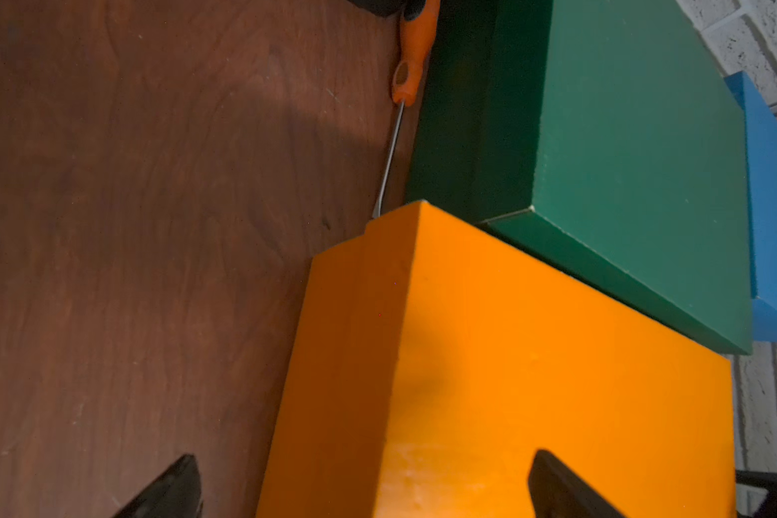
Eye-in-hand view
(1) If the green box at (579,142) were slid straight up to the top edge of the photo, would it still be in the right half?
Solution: yes
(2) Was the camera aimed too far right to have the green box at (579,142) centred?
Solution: no
